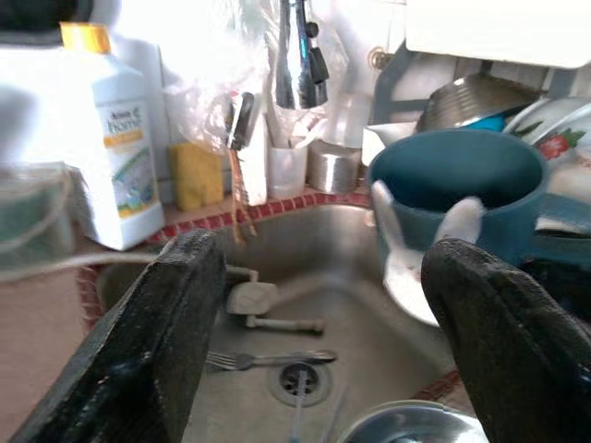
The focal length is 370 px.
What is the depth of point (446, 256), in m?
0.09
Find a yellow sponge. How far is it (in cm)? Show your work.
Position in the image: (196, 168)
Opposite edges: (194, 144), (201, 205)
Size in the image = √((201 − 194)² + (205 − 144)²) = 61 px
True size ≈ 8.9 cm
Distance from the camera = focal length × true size / size in the image = 370 × 8.9 / 61 = 54.0 cm
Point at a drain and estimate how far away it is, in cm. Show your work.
Position in the image: (282, 378)
Opposite edges: (268, 383), (331, 383)
Size in the image = 331 − 268 = 63 px
True size ≈ 8.1 cm
Distance from the camera = focal length × true size / size in the image = 370 × 8.1 / 63 = 47.6 cm
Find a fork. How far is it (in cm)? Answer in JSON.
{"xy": [228, 362], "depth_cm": 48.9}
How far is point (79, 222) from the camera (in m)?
0.43
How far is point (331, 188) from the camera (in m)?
0.61
